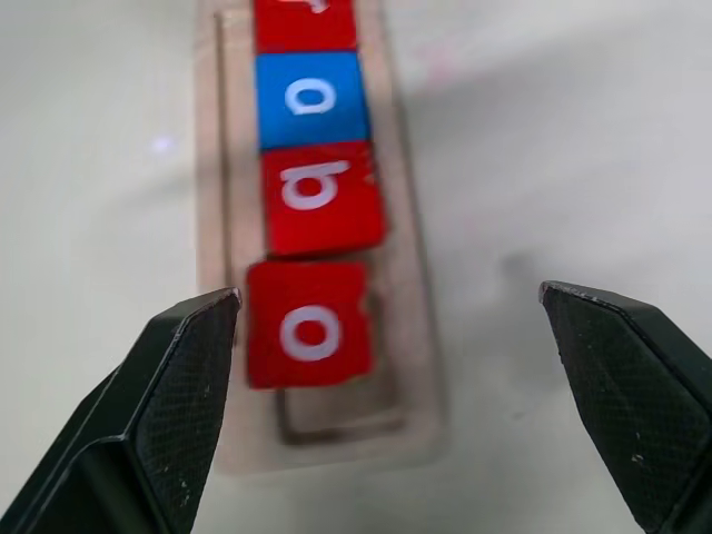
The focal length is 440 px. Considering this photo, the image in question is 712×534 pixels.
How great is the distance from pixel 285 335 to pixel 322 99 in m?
0.07

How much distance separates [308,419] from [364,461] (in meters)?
0.02

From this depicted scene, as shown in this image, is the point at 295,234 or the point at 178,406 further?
the point at 295,234

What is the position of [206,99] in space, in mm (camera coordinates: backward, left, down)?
(-148, 49, -57)

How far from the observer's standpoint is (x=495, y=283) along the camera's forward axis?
14.2 centimetres

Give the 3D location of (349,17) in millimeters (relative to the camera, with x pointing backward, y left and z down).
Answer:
(-143, 1, -82)

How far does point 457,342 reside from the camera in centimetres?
13.4

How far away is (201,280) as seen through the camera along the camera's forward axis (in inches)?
5.29

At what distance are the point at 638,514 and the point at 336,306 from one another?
0.07m

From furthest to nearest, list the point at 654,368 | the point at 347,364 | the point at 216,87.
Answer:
the point at 216,87
the point at 347,364
the point at 654,368

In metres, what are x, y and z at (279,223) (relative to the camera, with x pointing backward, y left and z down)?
(-0.123, 0.020, -0.012)

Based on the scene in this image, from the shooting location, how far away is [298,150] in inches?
5.10

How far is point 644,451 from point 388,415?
68 mm

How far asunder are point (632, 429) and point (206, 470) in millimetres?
73

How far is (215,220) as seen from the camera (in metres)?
0.14

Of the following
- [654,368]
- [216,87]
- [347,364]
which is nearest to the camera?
[654,368]

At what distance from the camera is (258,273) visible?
0.11 meters

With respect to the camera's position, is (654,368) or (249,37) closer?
(654,368)

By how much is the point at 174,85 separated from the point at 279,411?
4.59 inches

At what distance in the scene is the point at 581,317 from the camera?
0.09 m

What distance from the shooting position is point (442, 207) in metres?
0.14

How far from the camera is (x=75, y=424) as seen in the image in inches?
2.30

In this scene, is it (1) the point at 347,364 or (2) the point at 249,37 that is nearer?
(1) the point at 347,364
